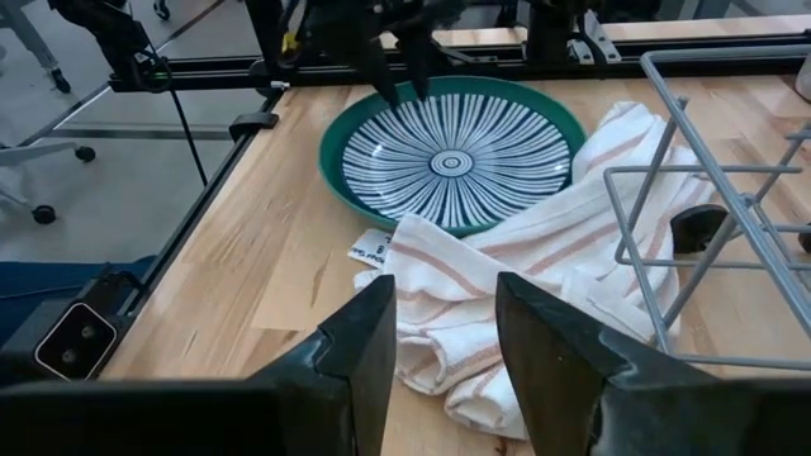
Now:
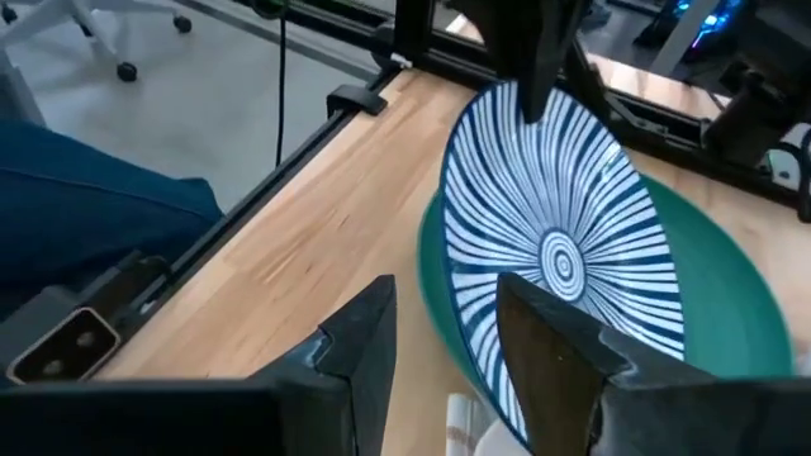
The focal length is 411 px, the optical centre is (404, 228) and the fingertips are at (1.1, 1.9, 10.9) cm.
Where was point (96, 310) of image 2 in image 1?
[90, 306]
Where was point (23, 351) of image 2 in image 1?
[42, 339]
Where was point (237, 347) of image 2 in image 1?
[213, 309]
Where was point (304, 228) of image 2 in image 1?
[240, 217]
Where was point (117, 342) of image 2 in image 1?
[114, 337]
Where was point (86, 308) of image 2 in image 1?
[82, 303]
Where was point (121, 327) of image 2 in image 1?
[115, 325]
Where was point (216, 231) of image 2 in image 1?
[170, 244]
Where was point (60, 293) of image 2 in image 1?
[56, 300]
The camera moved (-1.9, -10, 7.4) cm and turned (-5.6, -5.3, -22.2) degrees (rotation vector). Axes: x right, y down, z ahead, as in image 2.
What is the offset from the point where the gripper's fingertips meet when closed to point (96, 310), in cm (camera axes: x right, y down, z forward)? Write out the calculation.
Match in image 1: (90, 306)
Lens distortion: small
Without the rotation = (90, 306) rotated by (5.6, 5.3, 22.2) degrees = (147, 153)
Parallax in y = 153 - 310 = -157 px
Pixels from centre = 153 - 228 = -75 px
Depth = (focal length * move down - pixels from centre * move ahead) / parallax = (411 * (-10) - (-75) * 7.4) / (-157) = (-4110 - (-555)) / (-157) = -3555 / (-157) = 22.6 cm
Right of the camera ≈ -17.1 cm
Down from the camera ≈ 4.6 cm
Offset = (right, down, depth) - fingertips = (-17.1, 4.6, 22.6) - (1.1, 1.9, 10.9) = (-18.2, 2.7, 11.7) cm
Is that point where the fingertips would close? no
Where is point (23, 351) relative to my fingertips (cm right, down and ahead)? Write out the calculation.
Match in image 1: (42, 339)
Lens distortion: small
Without the rotation = (42, 339) rotated by (5.6, 5.3, 22.2) degrees = (99, 166)
Parallax in y = 166 - 351 = -185 px
Pixels from centre = 166 - 228 = -62 px
Depth = (focal length * move down - pixels from centre * move ahead) / parallax = (411 * (-10) - (-62) * 7.4) / (-185) = (-4110 - (-458.8)) / (-185) = -3651.2 / (-185) = 19.7 cm
Right of the camera ≈ -18.5 cm
Down from the camera ≈ 6.0 cm
Offset = (right, down, depth) - fingertips = (-18.5, 6.0, 19.7) - (1.1, 1.9, 10.9) = (-19.6, 4.1, 8.8) cm
Is that point where the fingertips would close? no
